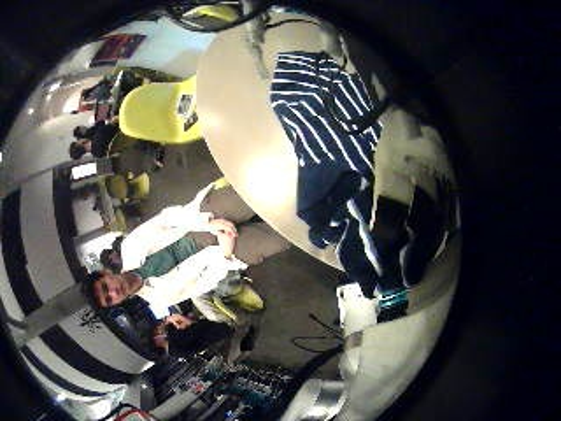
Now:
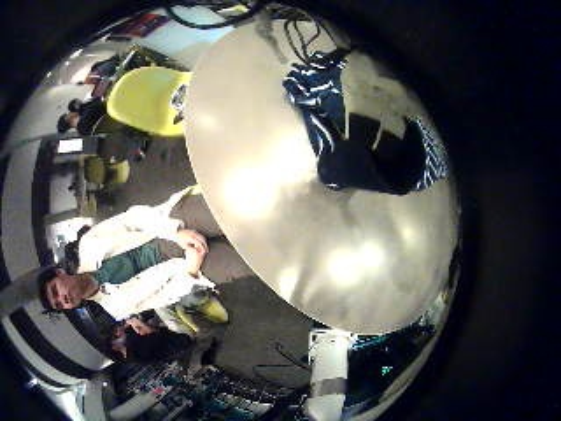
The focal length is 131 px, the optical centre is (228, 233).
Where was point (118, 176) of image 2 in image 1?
[140, 188]
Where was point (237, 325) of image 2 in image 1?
[272, 311]
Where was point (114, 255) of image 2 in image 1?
[156, 251]
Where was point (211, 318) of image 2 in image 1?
[247, 306]
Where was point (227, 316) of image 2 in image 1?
[261, 303]
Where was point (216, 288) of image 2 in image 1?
[248, 274]
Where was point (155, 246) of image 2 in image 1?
[190, 238]
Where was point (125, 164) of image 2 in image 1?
[144, 176]
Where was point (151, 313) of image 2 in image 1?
[190, 305]
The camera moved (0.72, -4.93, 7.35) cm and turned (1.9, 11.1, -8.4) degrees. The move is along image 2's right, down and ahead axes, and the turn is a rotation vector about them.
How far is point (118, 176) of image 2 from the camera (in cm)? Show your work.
Same point in image 1: (140, 188)
Lens distortion: too large to triangulate
Depth ≈ 176.8 cm
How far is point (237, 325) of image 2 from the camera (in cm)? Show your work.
Same point in image 1: (272, 311)
Lens distortion: too large to triangulate
Depth ≈ 139.7 cm
